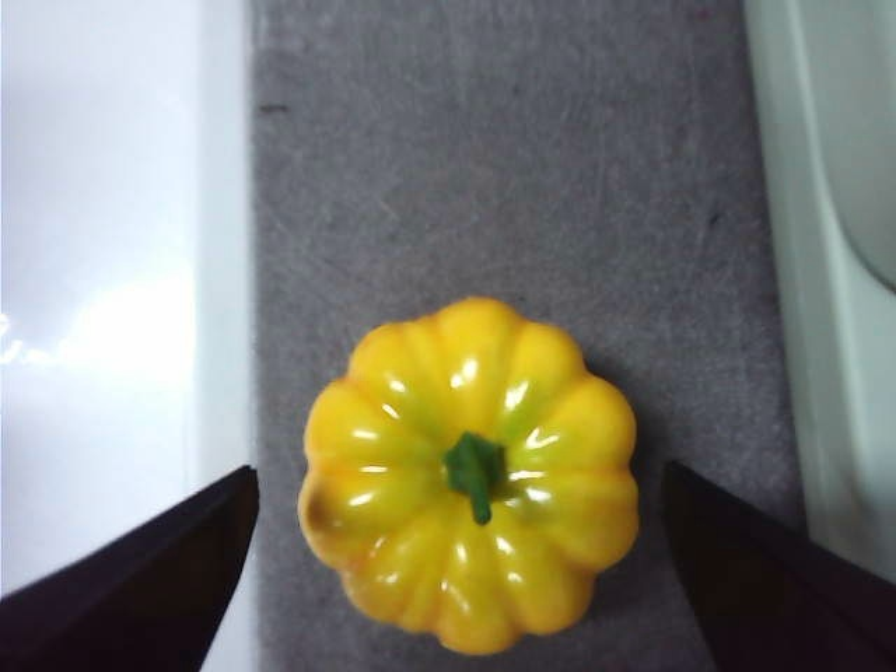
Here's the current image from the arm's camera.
(1) How far in front of the tool tip does the curved green stem sit along the tool axis, ignoring sideways offset?
Solution: I'd say 0.009 m.
(2) how much left or right till im lined up with the curved green stem
Solution: Best guess: 0.002 m to the right.
